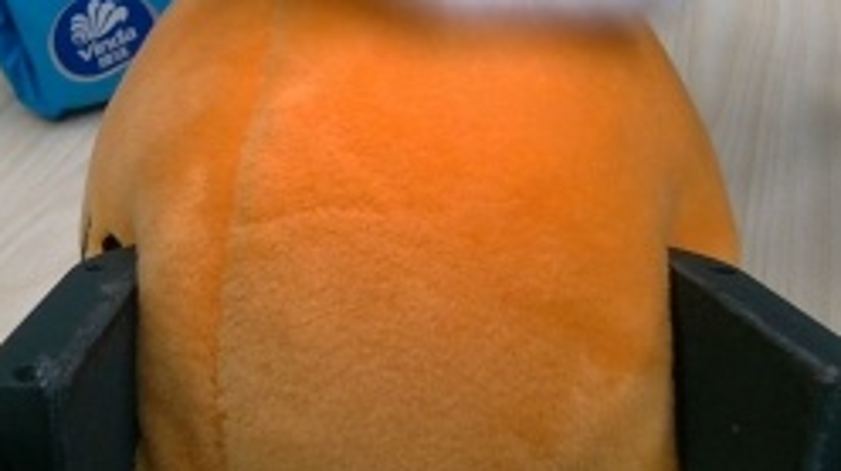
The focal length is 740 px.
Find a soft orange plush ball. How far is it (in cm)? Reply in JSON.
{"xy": [398, 184], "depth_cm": 7.3}
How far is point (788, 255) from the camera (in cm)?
20.7
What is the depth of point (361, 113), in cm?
7.4
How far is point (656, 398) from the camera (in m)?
0.08
